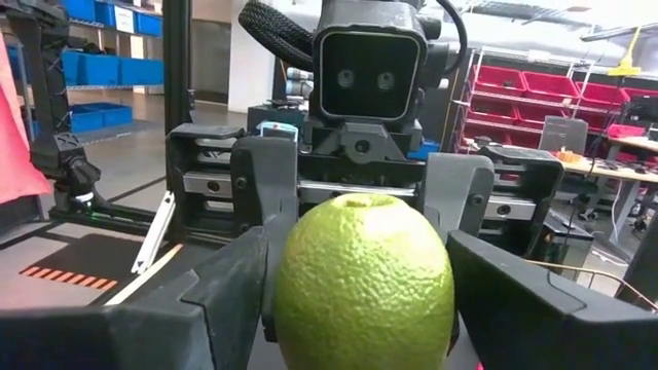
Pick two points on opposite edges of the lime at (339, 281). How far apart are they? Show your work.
Real size ≈ 4.6 cm
Edge pixels: (277, 281), (453, 281)
Apparent size = 453 - 277 = 176 px
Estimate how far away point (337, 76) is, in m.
0.150
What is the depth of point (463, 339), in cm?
50.5
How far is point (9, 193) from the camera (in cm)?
215.5
